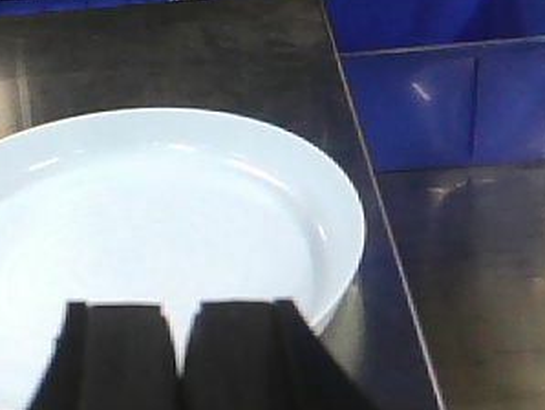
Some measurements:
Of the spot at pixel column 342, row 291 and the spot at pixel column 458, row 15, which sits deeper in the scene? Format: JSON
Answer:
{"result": "spot at pixel column 458, row 15"}
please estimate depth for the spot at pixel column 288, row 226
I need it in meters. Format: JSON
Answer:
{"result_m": 0.355}
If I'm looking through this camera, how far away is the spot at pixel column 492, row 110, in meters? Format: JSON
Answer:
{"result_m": 1.148}
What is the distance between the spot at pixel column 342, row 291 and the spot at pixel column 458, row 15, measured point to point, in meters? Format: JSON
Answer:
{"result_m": 0.955}
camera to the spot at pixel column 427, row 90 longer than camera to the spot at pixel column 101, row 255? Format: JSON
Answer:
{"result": true}
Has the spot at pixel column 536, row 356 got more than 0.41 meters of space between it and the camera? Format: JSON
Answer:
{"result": true}
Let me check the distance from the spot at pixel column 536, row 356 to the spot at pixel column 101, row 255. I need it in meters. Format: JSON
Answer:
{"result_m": 0.655}
